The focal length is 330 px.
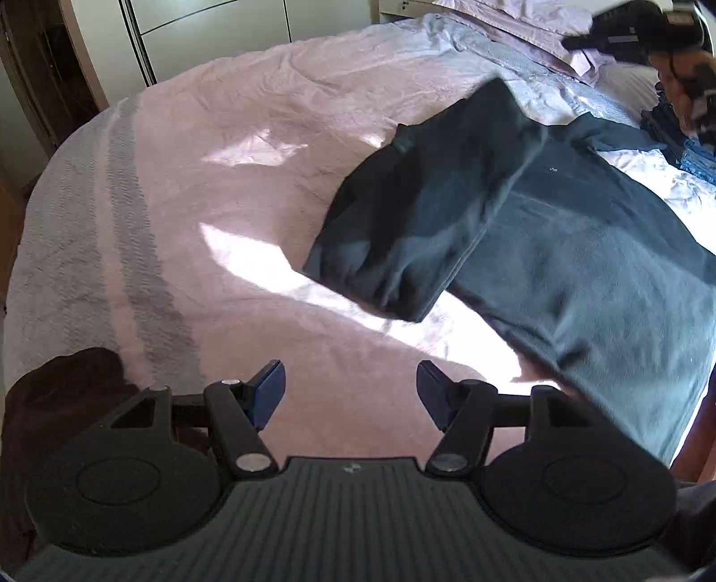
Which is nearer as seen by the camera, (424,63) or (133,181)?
(133,181)

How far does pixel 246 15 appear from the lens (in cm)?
144.9

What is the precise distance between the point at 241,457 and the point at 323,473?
0.018 m

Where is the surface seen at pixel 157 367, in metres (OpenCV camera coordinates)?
(-0.207, 0.087, 0.301)

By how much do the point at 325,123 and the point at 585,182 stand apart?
0.482 meters

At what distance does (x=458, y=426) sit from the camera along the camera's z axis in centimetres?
7.3

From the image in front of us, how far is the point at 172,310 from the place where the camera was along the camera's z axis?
0.348 meters

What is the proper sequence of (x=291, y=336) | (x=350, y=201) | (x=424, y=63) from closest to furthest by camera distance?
1. (x=291, y=336)
2. (x=350, y=201)
3. (x=424, y=63)

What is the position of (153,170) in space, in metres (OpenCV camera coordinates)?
(-0.381, -0.219, 0.524)

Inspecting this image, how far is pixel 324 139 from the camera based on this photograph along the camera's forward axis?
546 mm

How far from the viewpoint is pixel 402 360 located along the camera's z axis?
29.7 centimetres

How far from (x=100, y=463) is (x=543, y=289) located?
389mm

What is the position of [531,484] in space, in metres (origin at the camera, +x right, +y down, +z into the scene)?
(0.034, 0.038, 0.048)

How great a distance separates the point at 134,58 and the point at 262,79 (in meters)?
1.384

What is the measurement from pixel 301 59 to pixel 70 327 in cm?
94.1

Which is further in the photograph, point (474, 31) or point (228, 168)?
point (474, 31)

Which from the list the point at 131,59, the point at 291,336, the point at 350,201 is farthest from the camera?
the point at 131,59

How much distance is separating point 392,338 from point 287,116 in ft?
1.729

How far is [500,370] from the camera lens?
0.284m

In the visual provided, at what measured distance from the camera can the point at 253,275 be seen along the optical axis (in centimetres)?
38.0

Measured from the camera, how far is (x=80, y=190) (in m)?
0.492

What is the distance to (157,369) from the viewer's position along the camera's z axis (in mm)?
300
